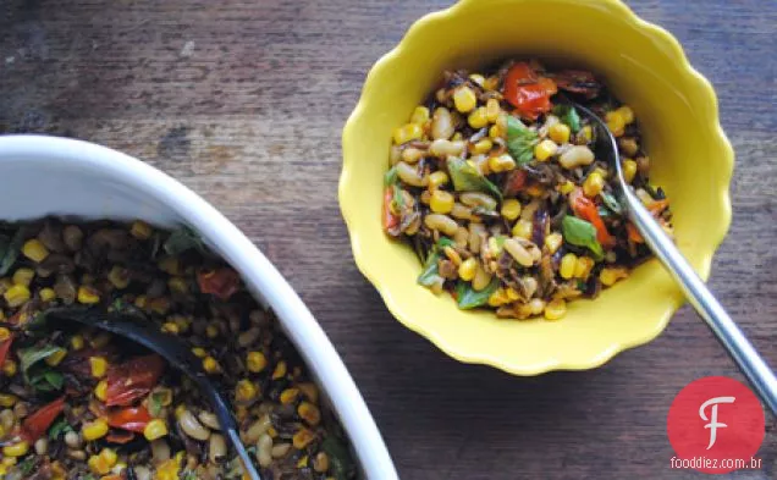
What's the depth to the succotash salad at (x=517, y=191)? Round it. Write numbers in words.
fifty centimetres
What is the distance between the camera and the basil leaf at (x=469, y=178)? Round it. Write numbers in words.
fifty centimetres
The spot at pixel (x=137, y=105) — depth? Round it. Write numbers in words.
fifty-four centimetres
